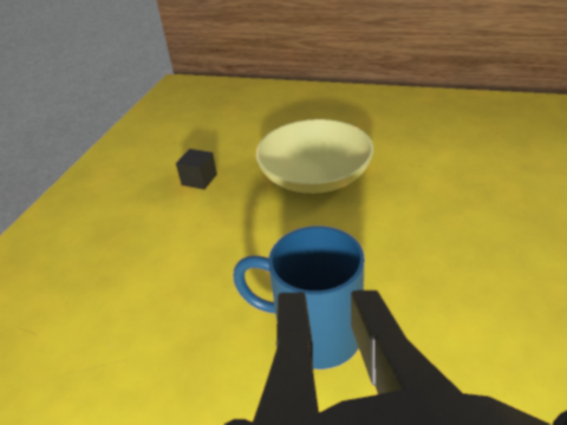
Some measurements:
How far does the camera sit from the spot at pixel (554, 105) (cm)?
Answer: 68.5 cm.
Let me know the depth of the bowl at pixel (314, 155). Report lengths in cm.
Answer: 63.2 cm.
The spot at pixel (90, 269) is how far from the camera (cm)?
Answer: 51.3 cm.
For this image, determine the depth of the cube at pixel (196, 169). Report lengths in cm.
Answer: 58.5 cm.
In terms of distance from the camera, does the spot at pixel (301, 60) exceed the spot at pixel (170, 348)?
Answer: Yes.
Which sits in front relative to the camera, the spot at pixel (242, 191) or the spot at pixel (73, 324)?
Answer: The spot at pixel (73, 324).
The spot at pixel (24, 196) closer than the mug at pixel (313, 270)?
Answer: No.
